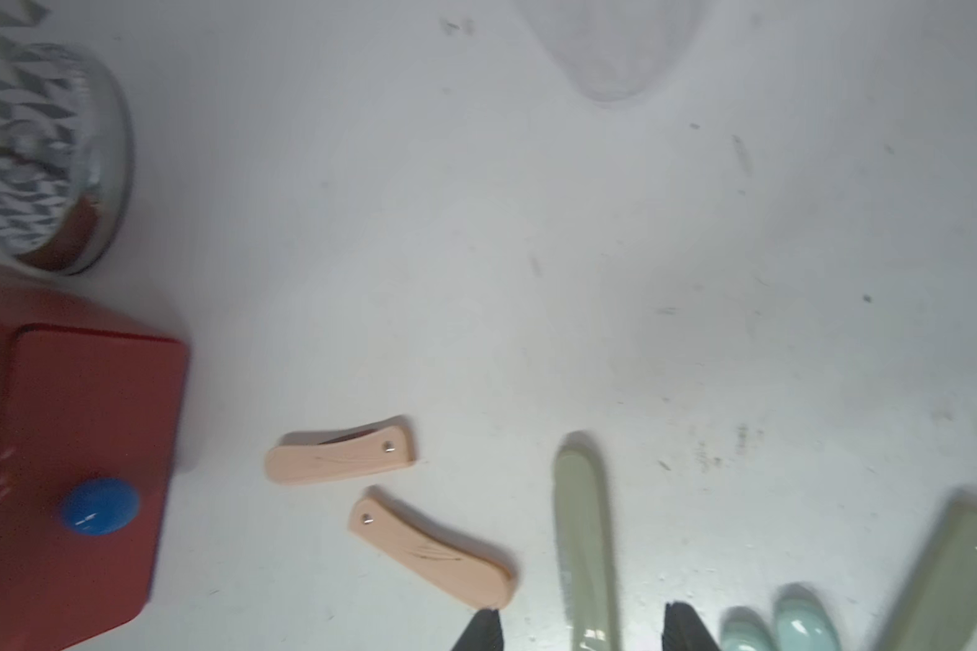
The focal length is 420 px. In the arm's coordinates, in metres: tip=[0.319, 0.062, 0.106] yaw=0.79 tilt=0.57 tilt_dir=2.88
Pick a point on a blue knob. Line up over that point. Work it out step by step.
Blue knob: at (102, 502)
Where the gripper would land: (621, 507)
Error right in the picture ≈ -0.280 m
Error up in the picture ≈ -0.010 m
Picture right, in the arm's axes = (cos(yaw), sin(yaw)) = (cos(0.79), sin(0.79)) = (0.704, 0.710)
Picture up, in the arm's axes = (-sin(yaw), cos(yaw)) = (-0.710, 0.704)
Move = error right * picture right + error up * picture up = -0.280 * (0.704, 0.710) + (-0.010) * (-0.710, 0.704) = (-0.190, -0.206) m
New position = tip + move = (0.319, 0.062) + (-0.190, -0.206) = (0.129, -0.144) m
Distance to move = sqrt((-0.190)^2 + (-0.206)^2) = 0.280 m
Lined up before the move (within 0.02 m)? 0.280 >= 0.02, so no
